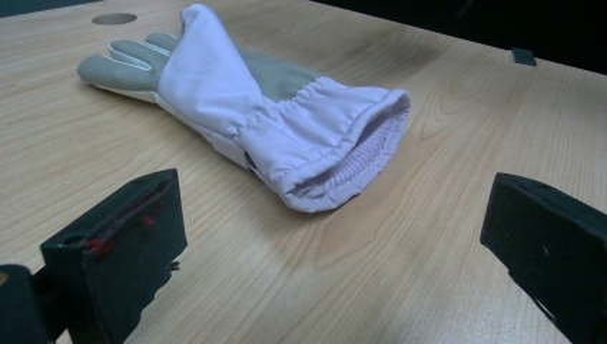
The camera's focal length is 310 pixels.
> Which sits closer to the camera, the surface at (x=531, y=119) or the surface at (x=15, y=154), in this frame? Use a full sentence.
In the comparison between the surface at (x=531, y=119) and the surface at (x=15, y=154), the closer to the camera is the surface at (x=15, y=154).
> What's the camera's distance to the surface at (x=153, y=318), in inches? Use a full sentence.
In this image, the depth of the surface at (x=153, y=318) is roughly 4.6 inches.
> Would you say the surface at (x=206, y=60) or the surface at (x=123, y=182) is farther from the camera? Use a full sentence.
When the surface at (x=206, y=60) and the surface at (x=123, y=182) are compared by camera distance, the farther is the surface at (x=206, y=60).
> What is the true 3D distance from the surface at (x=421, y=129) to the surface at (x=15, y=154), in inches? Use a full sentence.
Between the surface at (x=421, y=129) and the surface at (x=15, y=154), the distance is 10.3 inches.
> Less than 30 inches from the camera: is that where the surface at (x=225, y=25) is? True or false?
true
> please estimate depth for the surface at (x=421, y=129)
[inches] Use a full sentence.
From where the picture was taken, the surface at (x=421, y=129) is about 8.9 inches away.
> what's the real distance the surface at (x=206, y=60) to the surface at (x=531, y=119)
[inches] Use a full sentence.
The 3D distance between the surface at (x=206, y=60) and the surface at (x=531, y=119) comes to 9.8 inches.
